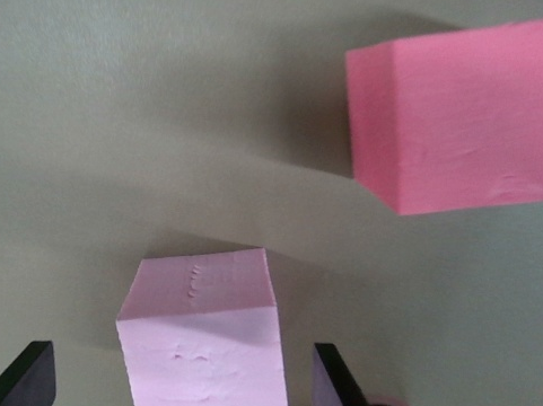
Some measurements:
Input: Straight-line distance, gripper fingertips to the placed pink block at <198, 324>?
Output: 17 millimeters
